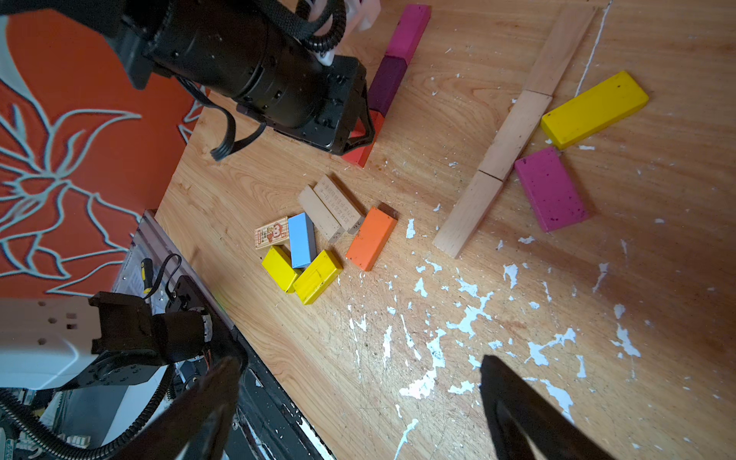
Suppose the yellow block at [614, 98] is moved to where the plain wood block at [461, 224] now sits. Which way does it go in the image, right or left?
left
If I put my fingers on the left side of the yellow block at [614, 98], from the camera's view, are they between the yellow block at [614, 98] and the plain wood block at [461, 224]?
yes
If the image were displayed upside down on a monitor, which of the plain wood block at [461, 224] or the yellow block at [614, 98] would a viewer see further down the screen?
the yellow block
